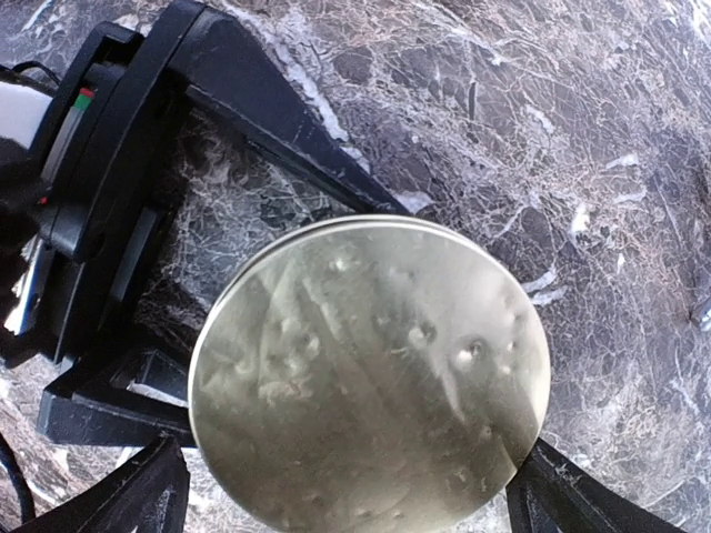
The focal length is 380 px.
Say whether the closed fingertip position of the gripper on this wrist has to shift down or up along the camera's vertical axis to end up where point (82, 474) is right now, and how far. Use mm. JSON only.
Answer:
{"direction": "down", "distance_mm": 60}

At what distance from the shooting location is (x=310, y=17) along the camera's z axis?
134mm

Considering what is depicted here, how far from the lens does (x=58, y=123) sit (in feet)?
0.231

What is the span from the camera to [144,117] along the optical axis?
0.077m

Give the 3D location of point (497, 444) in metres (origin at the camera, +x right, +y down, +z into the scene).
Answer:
(0.035, 0.041, 0.077)

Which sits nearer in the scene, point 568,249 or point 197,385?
point 197,385

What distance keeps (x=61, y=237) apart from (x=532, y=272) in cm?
16.1

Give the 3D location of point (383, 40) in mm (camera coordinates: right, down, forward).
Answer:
(16, -92, 136)

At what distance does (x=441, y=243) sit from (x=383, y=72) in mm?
98

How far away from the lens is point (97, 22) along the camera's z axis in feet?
0.433

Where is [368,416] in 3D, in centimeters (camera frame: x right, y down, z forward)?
(0.5, 3.1, 7.6)

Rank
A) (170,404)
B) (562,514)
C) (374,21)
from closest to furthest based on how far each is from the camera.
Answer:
(562,514) → (170,404) → (374,21)

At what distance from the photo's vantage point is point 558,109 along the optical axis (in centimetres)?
13.8

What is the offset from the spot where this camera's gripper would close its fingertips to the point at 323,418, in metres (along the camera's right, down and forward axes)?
(-0.005, -0.020, -0.018)

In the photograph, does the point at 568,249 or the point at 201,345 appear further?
the point at 568,249

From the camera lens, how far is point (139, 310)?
14.4 centimetres

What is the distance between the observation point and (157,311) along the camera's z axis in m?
0.144

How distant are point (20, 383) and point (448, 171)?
23.6 cm

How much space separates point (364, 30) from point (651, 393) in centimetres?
22.6

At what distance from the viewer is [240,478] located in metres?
0.077

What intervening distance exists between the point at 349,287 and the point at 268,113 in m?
0.046

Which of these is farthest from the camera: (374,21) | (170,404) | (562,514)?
(374,21)

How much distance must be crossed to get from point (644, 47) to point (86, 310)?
0.279 m

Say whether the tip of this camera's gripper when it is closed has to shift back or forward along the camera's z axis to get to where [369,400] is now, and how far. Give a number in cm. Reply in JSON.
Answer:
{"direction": "back", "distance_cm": 1.8}

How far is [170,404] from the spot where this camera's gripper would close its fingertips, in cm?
5.4

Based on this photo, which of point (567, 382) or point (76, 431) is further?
point (567, 382)

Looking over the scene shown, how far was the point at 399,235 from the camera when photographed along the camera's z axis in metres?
0.071
